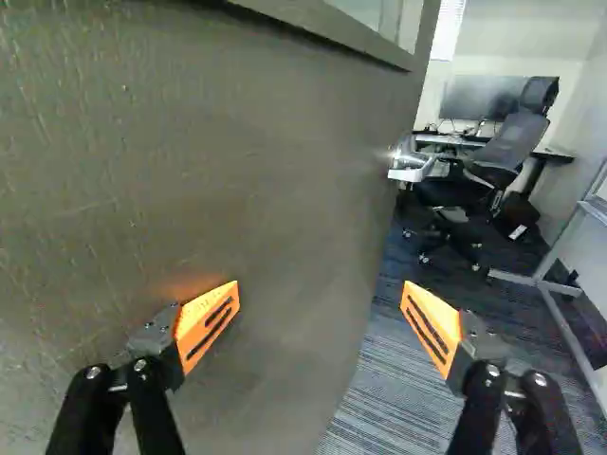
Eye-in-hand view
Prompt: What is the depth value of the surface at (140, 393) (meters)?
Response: approx. 0.093 meters

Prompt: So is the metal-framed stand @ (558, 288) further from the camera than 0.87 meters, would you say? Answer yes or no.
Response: yes

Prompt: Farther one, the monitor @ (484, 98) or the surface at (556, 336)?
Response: the monitor @ (484, 98)

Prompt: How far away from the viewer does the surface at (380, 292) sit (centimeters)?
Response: approx. 149.0 centimeters

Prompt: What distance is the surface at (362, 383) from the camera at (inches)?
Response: approx. 40.3 inches

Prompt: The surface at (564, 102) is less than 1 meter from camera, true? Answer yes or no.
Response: no

